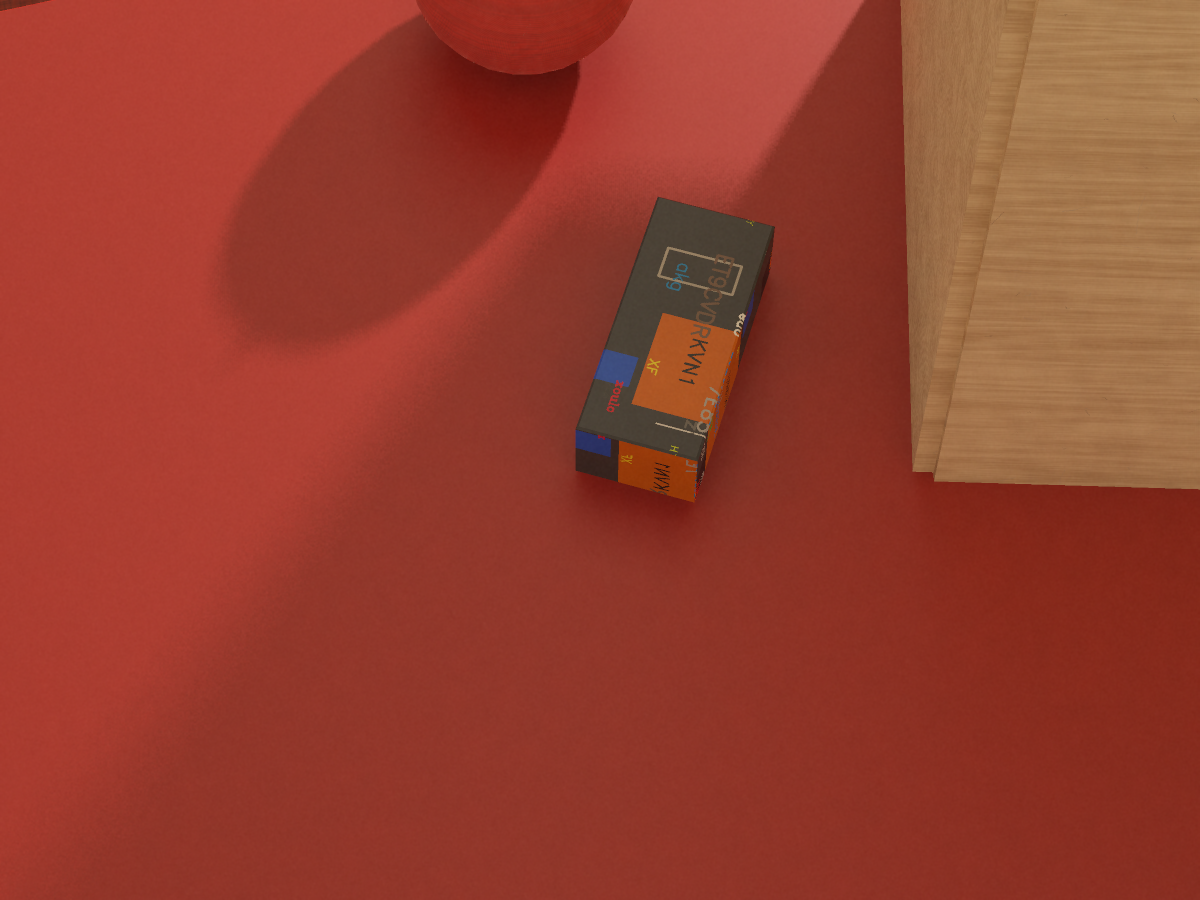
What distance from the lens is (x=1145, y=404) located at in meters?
0.985

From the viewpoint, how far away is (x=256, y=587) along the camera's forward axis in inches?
39.79

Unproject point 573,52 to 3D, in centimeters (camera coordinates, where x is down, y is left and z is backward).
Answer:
(-14.1, 0.9, -108.0)

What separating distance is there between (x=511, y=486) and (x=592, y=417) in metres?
0.041

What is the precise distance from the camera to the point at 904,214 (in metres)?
1.087

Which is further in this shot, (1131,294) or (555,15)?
(555,15)

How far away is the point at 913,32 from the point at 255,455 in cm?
27.6

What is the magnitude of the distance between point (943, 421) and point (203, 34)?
31.9 cm

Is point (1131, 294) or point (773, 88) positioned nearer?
point (1131, 294)

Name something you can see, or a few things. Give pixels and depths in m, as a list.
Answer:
- box (674,349): 1.023 m

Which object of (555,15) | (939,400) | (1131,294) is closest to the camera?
(1131,294)

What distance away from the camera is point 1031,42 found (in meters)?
0.821

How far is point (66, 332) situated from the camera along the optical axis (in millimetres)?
1059

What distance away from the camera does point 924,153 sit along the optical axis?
1026 millimetres

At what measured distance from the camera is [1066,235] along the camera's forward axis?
90.1cm

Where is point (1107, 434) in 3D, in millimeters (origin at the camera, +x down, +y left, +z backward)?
(-5, -167, -1002)

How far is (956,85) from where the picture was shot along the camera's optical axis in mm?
933
